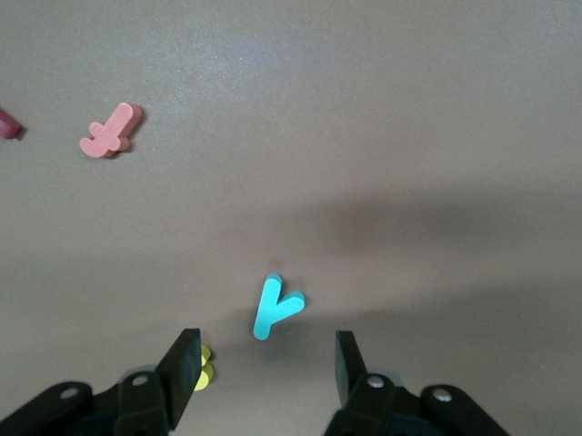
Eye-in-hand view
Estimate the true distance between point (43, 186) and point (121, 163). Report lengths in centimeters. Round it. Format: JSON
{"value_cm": 5}
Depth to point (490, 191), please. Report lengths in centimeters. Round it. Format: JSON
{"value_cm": 17}
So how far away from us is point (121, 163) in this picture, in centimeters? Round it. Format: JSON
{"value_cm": 18}
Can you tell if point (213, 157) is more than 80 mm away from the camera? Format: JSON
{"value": true}
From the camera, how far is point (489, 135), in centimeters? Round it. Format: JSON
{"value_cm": 16}
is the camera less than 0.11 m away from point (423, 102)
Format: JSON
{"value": false}
